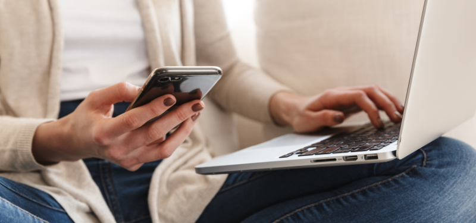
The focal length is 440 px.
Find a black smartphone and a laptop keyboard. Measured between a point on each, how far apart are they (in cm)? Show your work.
Black smartphone: at (177, 84), depth ~ 41.9 cm
Laptop keyboard: at (352, 141), depth ~ 51.0 cm
Difference across the image ~ 19.8 cm
Depth difference = 51.0 - 41.9 = 9.1 cm
Straight-line distance = sqrt(difference across the image**2 + depth difference**2) = sqrt(19.8**2 + 9.1**2) = 21.8 cm
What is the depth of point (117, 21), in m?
0.668
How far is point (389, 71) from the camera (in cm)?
70.7
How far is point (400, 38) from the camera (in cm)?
69.2
